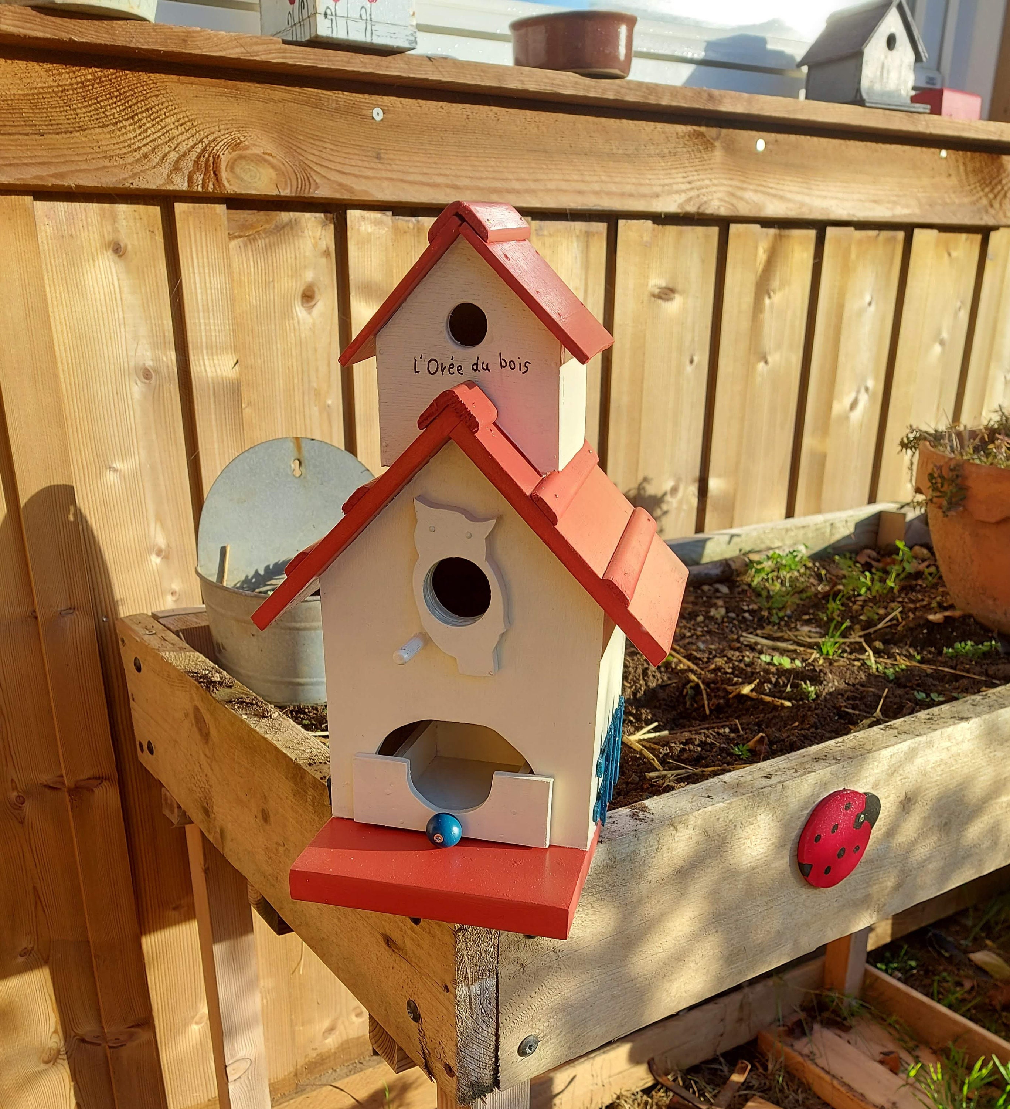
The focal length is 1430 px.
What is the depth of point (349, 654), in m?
0.901
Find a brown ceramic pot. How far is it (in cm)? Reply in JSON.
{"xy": [575, 42], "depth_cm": 140.5}
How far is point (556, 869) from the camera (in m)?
0.865
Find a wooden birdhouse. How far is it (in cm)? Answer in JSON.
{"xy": [476, 602], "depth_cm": 92.0}
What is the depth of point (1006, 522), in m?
1.409
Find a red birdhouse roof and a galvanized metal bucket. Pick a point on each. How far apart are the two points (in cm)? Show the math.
Red birdhouse roof: pixel (546, 508), depth ≈ 82.3 cm
Galvanized metal bucket: pixel (261, 553), depth ≈ 123.5 cm
Offset across the image ≈ 23.5 cm
Depth offset = 123.5 - 82.3 = 41.2 cm
Straight-line distance = √(offset across the image² + depth offset²) = √(23.5² + 41.2²) = 47.4 cm
